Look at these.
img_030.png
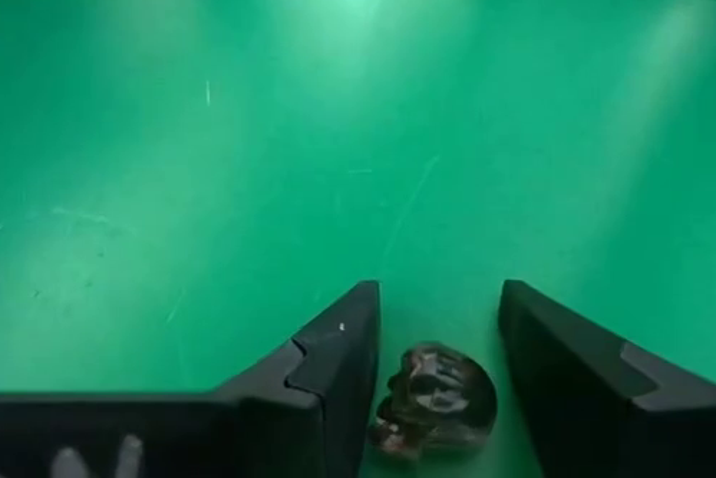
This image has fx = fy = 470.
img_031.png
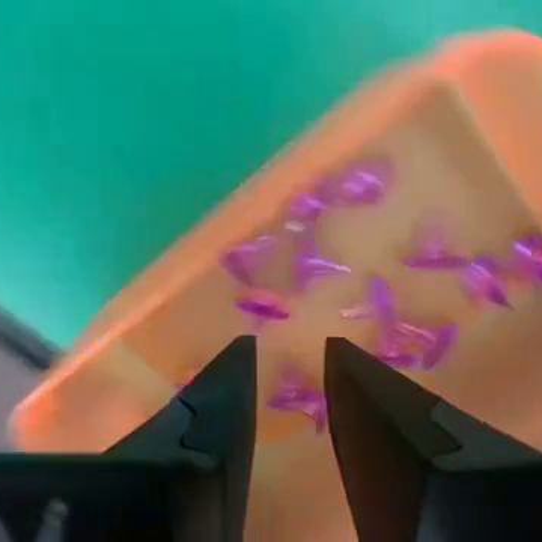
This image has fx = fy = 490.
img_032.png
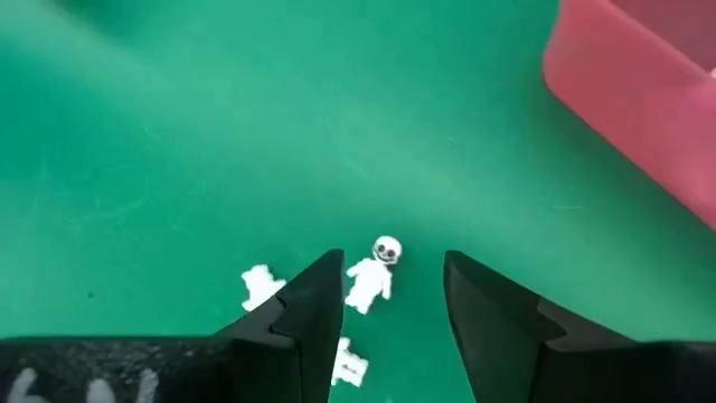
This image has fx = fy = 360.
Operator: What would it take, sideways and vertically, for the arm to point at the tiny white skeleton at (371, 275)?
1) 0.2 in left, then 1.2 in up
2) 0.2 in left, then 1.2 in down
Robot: 2)
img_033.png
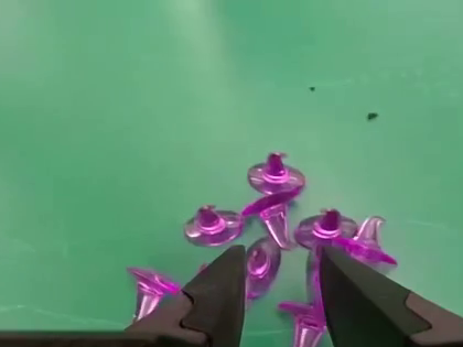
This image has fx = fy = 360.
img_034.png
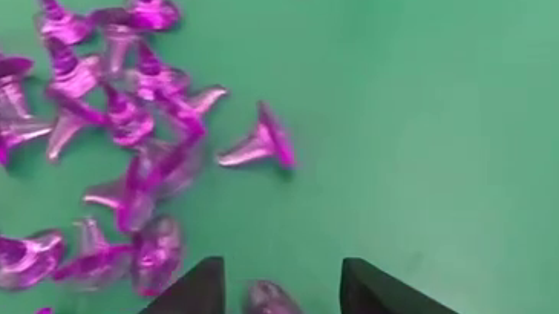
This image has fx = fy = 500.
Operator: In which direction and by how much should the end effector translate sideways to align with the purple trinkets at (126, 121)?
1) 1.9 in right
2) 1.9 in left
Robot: 2)
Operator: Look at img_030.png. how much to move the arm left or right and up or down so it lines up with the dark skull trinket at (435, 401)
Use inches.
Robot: 0.1 in left, then 0.2 in down
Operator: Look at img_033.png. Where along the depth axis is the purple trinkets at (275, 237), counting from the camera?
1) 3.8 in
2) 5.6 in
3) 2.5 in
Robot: 2)
